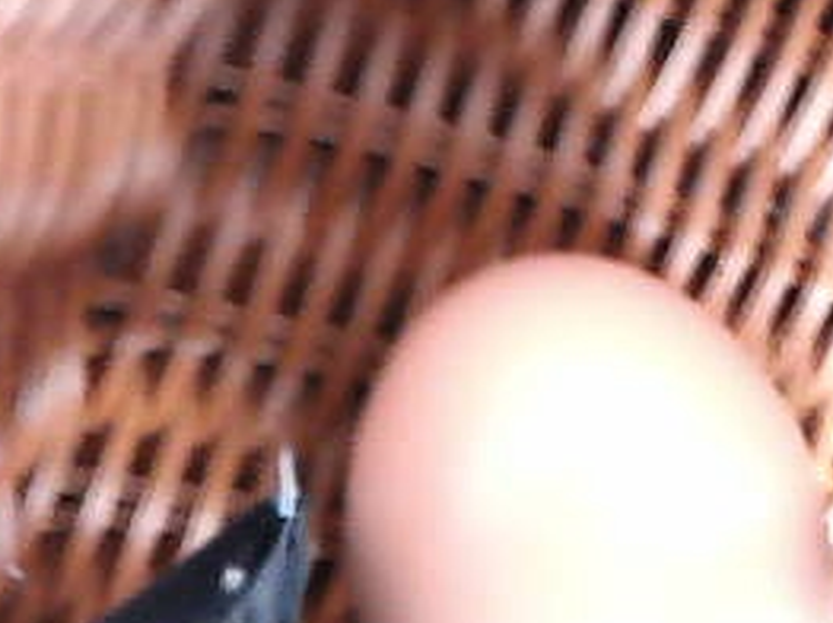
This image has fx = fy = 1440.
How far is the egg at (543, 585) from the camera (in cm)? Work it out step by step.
True size ≈ 4.1 cm
Edge pixels: (361, 613), (824, 544)
Size in pixels = sqrt((824 - 361)^2 + (613 - 544)^2) = 468 px
Distance = focal length * true size / size in pixels = 1440 * 4.1 / 468 = 12.6 cm
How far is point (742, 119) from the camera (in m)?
0.151
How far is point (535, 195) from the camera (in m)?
0.148
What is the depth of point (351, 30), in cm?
14.1
